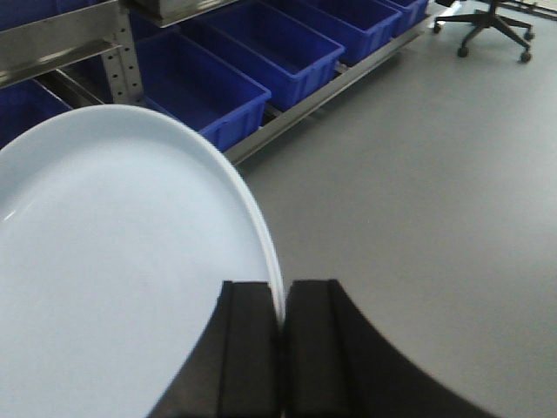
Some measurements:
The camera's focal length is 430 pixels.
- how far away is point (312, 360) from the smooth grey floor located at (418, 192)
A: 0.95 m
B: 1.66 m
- B
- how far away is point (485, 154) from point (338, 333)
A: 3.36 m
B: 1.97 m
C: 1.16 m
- B
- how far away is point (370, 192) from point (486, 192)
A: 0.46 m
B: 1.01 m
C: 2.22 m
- A
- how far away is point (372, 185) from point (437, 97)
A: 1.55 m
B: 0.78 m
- B
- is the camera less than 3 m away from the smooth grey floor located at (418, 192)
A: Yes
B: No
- A
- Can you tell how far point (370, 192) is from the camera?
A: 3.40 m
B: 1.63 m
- B
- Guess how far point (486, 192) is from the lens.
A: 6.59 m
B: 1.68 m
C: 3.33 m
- B
